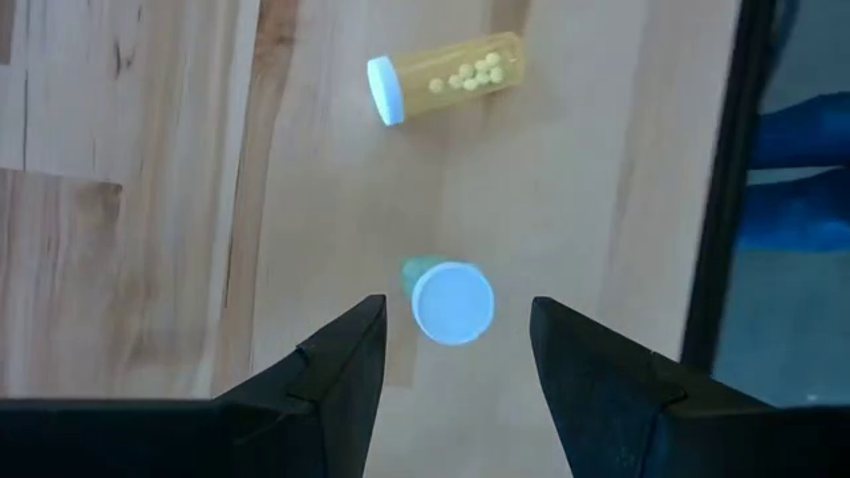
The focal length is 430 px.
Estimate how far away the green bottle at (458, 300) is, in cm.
14.0
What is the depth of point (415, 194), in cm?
20.0
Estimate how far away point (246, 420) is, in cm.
3.9
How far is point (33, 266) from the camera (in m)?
0.175
